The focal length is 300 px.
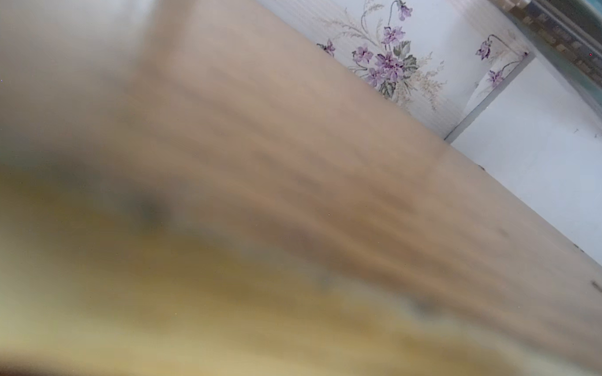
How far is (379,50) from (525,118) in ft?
0.584

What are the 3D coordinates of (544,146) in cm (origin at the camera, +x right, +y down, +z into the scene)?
(23.3, -3.7, 27.4)

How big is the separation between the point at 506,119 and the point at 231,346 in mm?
379

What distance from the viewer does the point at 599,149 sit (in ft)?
0.770

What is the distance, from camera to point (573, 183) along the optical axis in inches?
9.49

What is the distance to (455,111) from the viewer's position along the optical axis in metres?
0.409

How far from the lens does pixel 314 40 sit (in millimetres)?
368

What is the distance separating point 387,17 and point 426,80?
0.095m

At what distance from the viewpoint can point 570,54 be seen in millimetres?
172

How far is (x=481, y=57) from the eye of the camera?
377 millimetres

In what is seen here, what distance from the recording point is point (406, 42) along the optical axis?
1.203 ft

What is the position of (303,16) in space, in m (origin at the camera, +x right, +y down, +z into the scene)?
(0.004, -0.189, 0.350)

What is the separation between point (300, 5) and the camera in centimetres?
34.3

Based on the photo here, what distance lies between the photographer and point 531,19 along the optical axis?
0.163m

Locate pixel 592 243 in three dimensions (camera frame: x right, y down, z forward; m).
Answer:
(0.222, 0.039, 0.217)

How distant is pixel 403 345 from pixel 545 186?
0.298 m
